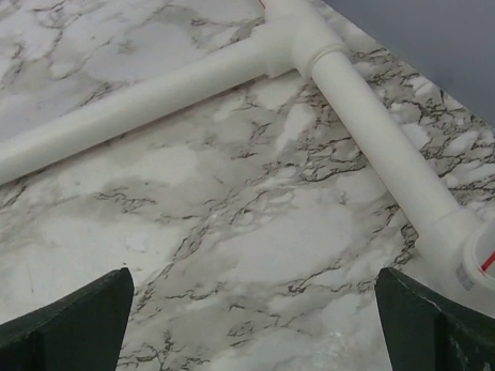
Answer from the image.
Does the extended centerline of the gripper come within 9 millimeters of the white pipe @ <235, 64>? No
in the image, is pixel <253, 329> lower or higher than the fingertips Lower
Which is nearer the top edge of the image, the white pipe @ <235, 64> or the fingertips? The white pipe @ <235, 64>
